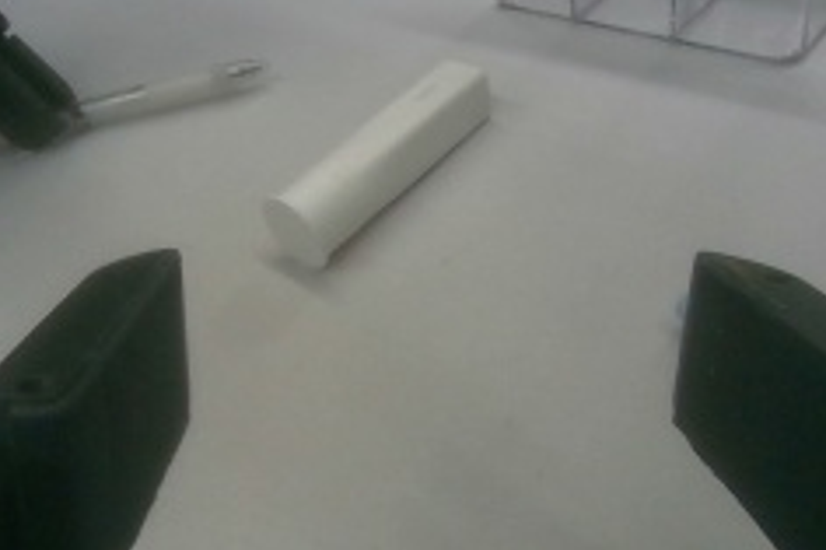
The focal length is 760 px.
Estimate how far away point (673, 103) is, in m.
0.255
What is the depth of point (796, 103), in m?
0.240
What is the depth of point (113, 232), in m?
0.278
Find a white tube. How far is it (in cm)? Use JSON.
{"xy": [376, 159], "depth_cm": 23.7}
